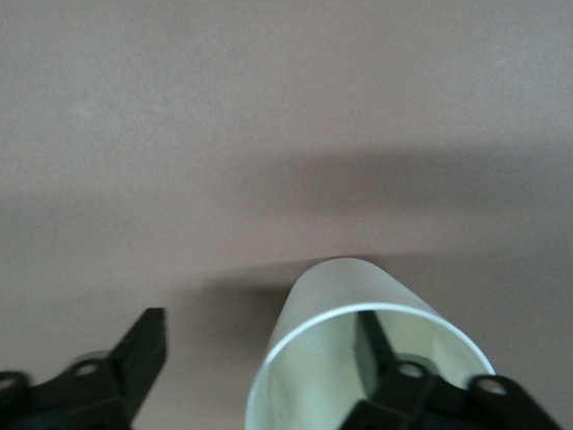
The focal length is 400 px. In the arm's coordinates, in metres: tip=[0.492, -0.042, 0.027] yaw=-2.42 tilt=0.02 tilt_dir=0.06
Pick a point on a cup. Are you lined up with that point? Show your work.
Cup: pixel (306, 388)
Where the gripper would land: (260, 338)
Error right in the image ≈ 0.019 m
Error up in the image ≈ -0.028 m
Image right, in the arm's axes = (cos(yaw), sin(yaw)) = (cos(-2.42), sin(-2.42)) = (-0.751, -0.661)
Image up, in the arm's axes = (-sin(yaw), cos(yaw)) = (0.661, -0.751)
Move = error right * image right + error up * image up = 0.019 * (-0.751, -0.661) + (-0.028) * (0.661, -0.751) = (-0.033, 0.008) m
New position = tip + move = (0.492, -0.042) + (-0.033, 0.008) = (0.459, -0.034) m
Distance to move = sqrt((-0.033)^2 + 0.008^2) = 0.034 m
Lined up (within 0.02 m)? 0.034 >= 0.02, so no
